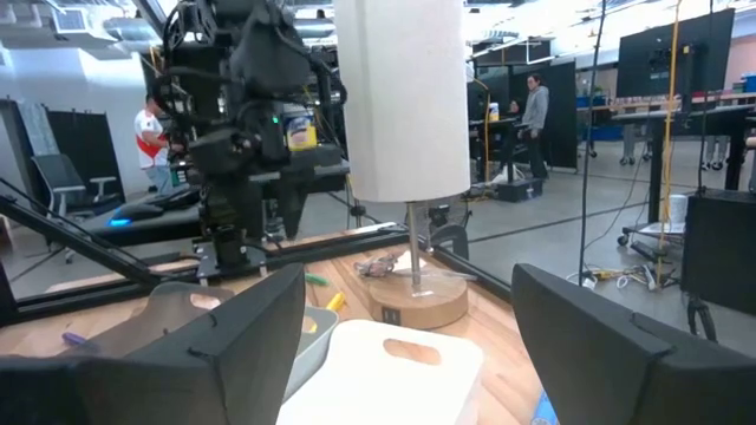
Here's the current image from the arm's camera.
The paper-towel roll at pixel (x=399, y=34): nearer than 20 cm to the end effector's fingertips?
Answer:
No.
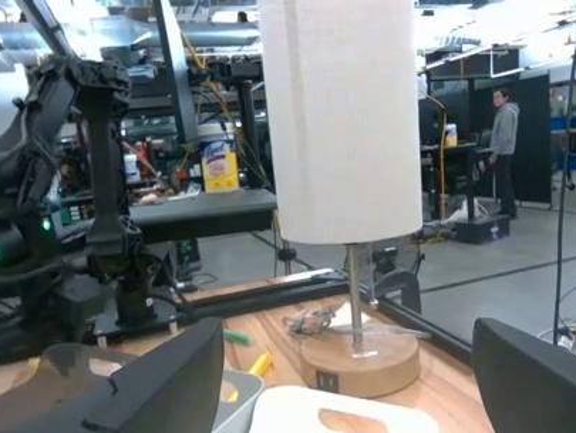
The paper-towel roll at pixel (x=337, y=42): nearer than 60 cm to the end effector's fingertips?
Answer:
Yes.
